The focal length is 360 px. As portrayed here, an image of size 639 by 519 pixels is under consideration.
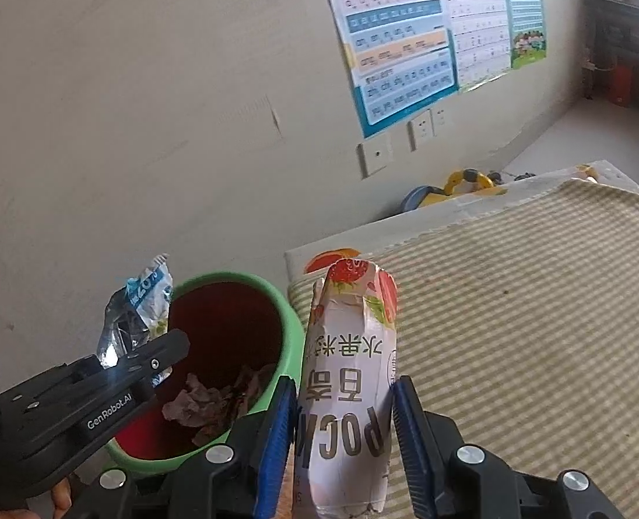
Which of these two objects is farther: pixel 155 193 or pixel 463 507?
pixel 155 193

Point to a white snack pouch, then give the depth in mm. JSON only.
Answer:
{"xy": [348, 403], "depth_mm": 100}

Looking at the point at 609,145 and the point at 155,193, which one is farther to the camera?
the point at 609,145

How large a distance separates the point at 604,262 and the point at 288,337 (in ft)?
1.14

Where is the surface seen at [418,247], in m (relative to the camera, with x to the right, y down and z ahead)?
(0.111, -0.014, 0.395)

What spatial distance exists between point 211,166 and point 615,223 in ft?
2.02

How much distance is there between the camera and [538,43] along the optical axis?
1.09 meters

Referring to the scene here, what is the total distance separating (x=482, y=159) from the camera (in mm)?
1126

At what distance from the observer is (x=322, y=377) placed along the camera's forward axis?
4.16 inches

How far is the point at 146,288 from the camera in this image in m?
0.19

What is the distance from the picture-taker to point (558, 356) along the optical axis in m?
0.25

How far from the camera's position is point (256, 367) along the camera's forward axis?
1.579ft

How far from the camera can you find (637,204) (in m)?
0.34

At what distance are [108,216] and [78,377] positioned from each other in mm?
401

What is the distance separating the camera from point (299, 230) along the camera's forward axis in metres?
0.77

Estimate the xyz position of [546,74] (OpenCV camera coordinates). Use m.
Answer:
(0.996, -0.879, 1.231)
